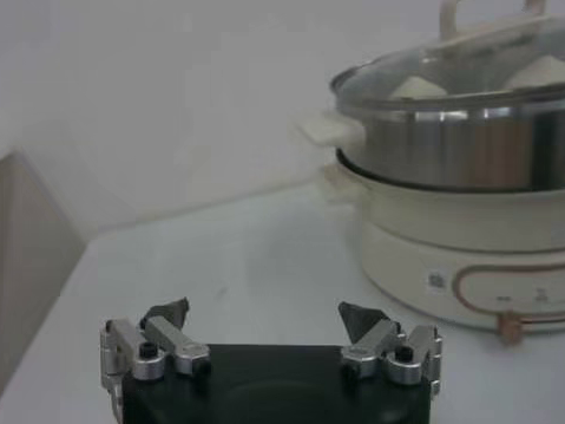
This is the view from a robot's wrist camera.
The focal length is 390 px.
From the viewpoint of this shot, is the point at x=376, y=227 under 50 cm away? yep
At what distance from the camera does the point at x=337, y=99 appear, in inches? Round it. 15 in
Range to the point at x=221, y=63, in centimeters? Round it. 62 cm
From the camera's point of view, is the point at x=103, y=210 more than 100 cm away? nope
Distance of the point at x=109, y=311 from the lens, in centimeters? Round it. 49 cm
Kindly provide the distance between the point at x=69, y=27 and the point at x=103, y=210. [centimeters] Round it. 31 cm
